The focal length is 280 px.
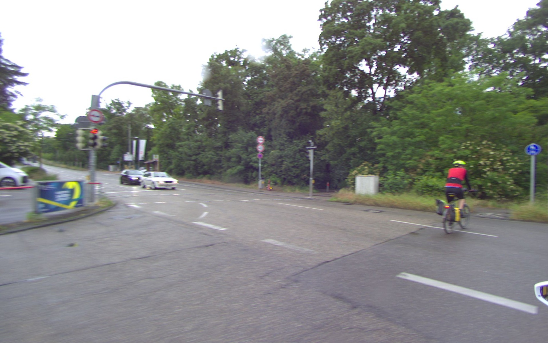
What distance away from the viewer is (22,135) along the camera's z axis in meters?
25.5

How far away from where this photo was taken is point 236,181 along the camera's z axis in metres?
32.6

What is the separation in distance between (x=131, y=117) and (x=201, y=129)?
41.8m

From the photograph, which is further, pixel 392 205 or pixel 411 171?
pixel 411 171

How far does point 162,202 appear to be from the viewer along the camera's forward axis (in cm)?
1314

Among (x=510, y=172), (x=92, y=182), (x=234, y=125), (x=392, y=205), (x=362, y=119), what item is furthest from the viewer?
(x=234, y=125)

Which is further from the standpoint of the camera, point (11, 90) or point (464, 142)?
point (11, 90)

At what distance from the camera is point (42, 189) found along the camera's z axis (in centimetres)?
835

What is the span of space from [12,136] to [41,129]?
643cm

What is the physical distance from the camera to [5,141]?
2416cm

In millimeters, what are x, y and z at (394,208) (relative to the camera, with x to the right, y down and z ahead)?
(5553, 1547, 13130)

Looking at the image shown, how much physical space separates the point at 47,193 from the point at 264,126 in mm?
35551

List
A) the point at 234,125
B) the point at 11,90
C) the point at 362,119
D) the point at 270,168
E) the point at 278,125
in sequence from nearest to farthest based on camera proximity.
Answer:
the point at 362,119
the point at 270,168
the point at 278,125
the point at 234,125
the point at 11,90

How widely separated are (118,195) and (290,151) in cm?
1609

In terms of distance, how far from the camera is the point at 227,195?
56.2ft

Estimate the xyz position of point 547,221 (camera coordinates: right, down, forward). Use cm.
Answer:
(933, 157, 965)

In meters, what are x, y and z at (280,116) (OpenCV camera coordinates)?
(0.50, -5.98, 30.79)

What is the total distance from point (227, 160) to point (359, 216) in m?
26.6

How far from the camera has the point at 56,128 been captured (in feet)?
110

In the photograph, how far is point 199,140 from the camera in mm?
39306

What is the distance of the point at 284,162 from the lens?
86.3 ft

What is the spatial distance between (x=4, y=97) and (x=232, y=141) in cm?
4148

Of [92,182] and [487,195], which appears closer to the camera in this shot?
[92,182]
